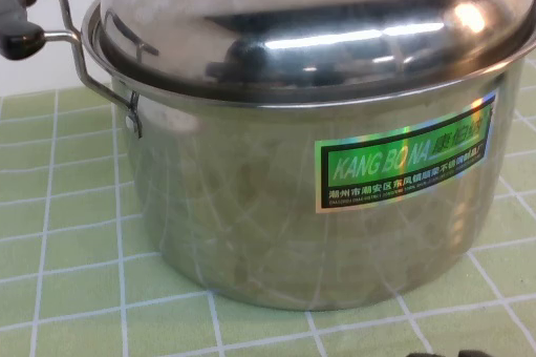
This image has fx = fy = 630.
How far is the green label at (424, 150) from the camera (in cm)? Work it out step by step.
True size ≈ 8.0 cm
Edges: (315, 182), (490, 132)
Size in pixels = √((490 - 315)² + (182 - 132)²) = 182 px
Distance = focal length × true size / size in pixels = 630 × 8.0 / 182 = 27.7 cm
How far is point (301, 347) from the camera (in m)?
0.32
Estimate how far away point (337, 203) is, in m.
0.28
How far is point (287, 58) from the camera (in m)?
0.25
